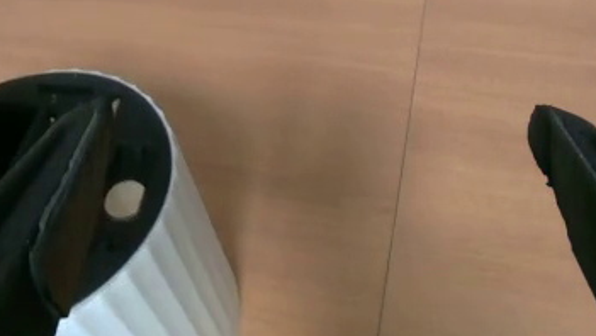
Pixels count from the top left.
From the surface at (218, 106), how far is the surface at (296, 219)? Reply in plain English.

Best guess: 153 millimeters.

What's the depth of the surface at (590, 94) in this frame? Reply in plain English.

About 520 millimeters.

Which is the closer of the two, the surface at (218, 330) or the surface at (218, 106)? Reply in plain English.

The closer one is the surface at (218, 330).

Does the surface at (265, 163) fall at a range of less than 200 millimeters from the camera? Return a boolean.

false

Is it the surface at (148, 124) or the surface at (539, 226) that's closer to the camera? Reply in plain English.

The surface at (148, 124) sits closer.

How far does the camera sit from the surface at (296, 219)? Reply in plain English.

Maybe 469 millimeters.

